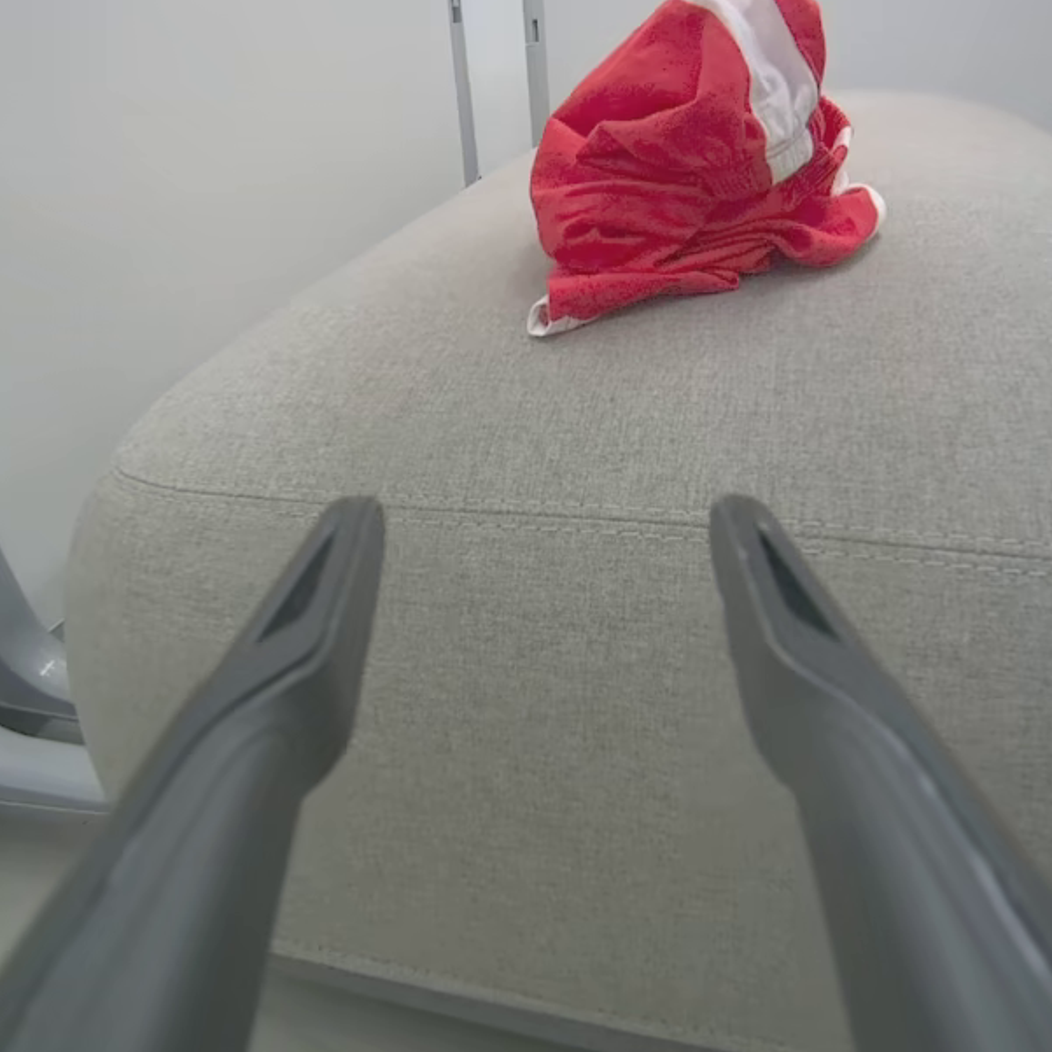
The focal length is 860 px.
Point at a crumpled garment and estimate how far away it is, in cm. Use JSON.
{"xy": [694, 154], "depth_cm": 32.7}
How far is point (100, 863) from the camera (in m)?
0.062
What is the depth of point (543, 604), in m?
0.269
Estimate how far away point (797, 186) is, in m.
0.346
